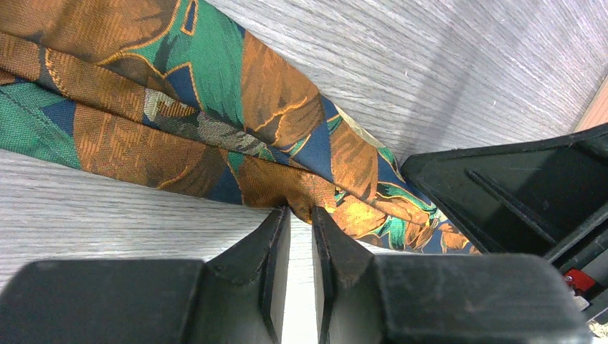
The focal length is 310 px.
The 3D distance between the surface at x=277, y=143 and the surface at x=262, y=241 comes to 0.038 metres.
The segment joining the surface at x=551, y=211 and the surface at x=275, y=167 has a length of 0.118 metres.
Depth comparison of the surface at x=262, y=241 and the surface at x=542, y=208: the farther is the surface at x=542, y=208.
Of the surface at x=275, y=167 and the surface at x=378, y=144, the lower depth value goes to the surface at x=275, y=167.
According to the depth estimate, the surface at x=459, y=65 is 0.174 metres from the camera.
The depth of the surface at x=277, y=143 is 0.116 metres.
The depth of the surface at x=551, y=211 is 0.130 metres.
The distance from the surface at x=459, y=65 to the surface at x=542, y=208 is 0.088 metres.
